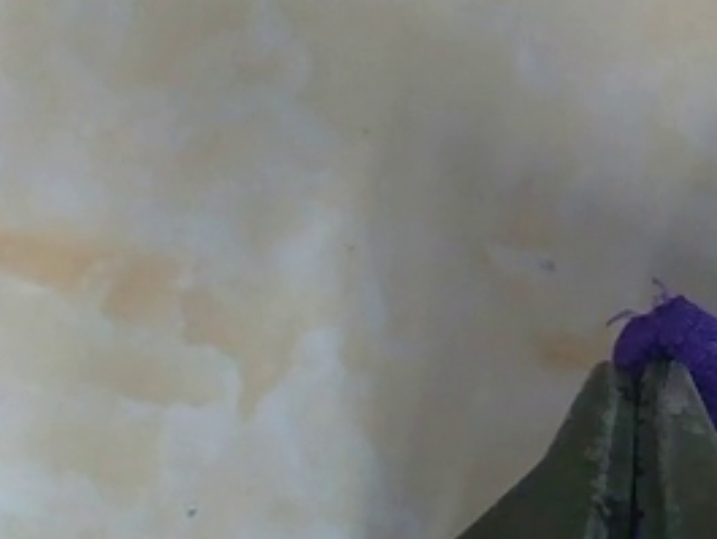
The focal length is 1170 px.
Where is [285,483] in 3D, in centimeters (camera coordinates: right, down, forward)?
(-1.2, 3.8, 22.1)

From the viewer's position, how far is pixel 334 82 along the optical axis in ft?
0.687

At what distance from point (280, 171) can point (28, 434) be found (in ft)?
0.199

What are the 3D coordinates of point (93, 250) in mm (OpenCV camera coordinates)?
(-43, -3, 211)

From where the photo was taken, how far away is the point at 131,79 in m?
0.207

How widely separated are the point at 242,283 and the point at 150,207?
0.78 inches

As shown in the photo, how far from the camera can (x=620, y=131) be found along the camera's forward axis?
0.703 ft

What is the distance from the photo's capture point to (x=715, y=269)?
0.723 feet

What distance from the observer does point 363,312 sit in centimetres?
21.7

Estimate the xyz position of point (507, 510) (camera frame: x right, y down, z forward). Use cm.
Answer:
(1.2, 2.0, 9.6)

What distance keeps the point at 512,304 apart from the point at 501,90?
4.0cm

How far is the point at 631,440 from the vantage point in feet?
0.373

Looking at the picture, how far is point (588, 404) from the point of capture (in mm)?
126

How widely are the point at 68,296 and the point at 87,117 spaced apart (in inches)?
1.18

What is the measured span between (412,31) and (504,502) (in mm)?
126

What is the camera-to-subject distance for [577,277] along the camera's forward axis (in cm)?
21.9

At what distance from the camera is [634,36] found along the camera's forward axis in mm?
211

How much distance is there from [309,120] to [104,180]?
3.5 cm
